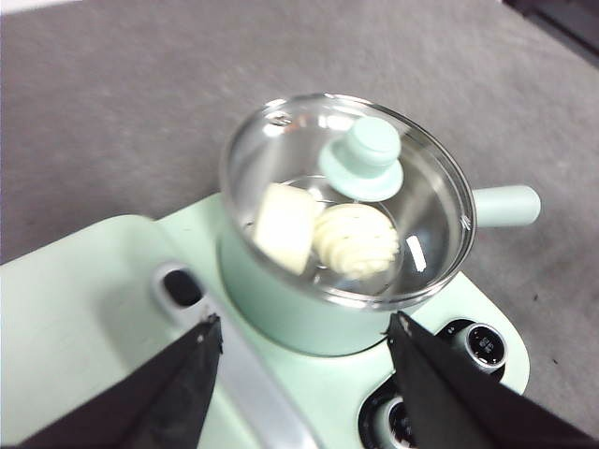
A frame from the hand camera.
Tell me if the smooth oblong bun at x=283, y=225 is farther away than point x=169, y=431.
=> yes
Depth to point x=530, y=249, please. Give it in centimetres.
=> 45.7 cm
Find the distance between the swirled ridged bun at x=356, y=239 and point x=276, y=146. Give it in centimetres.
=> 8.1 cm
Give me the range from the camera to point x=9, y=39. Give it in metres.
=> 0.472 m
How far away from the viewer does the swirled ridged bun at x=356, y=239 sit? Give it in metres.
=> 0.270 m
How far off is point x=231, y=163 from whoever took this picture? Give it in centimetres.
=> 25.5 cm
